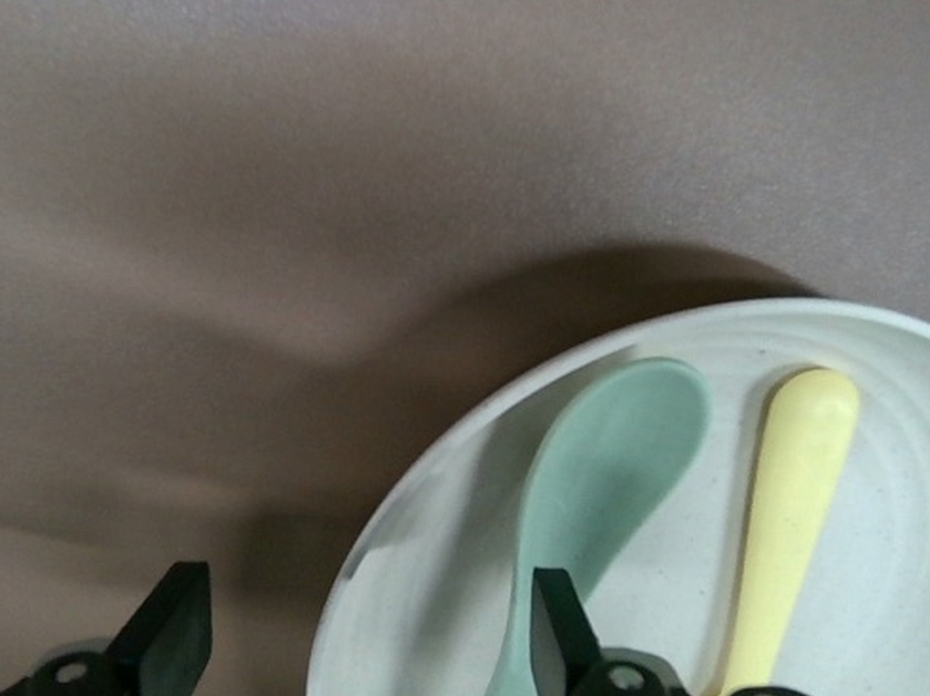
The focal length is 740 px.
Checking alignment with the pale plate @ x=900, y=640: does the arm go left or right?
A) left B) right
B)

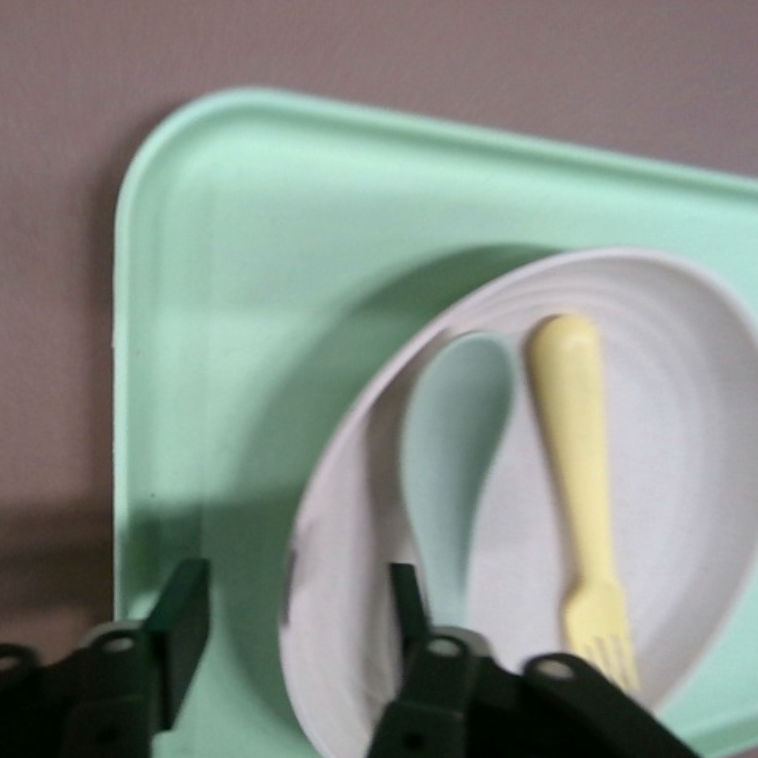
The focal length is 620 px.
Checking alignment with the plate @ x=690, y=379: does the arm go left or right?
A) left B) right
B)

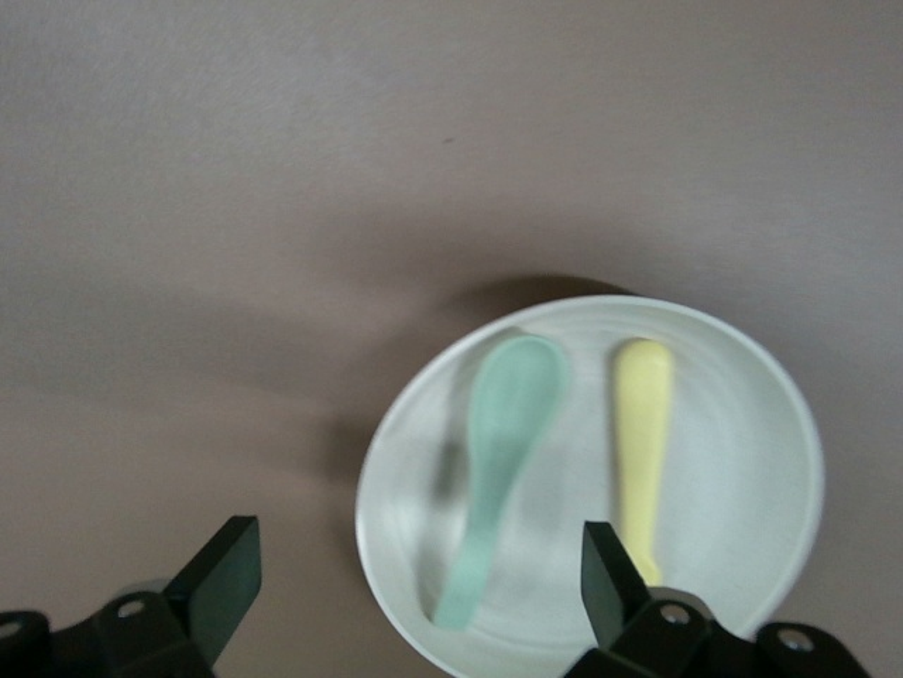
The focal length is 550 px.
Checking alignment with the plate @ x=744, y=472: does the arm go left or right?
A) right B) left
A)

